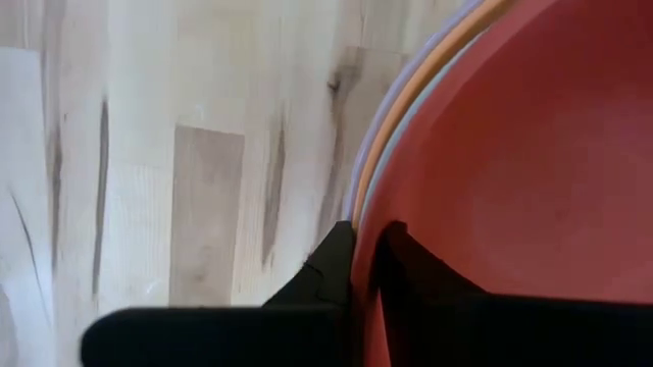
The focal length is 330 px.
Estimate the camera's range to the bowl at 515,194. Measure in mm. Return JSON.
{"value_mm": 121}
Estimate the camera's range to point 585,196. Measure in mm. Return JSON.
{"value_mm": 121}
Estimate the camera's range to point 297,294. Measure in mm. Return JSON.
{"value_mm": 61}
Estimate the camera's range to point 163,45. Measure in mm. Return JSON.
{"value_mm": 176}
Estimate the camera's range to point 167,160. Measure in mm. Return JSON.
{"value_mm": 194}
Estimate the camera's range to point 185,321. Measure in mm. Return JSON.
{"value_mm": 34}
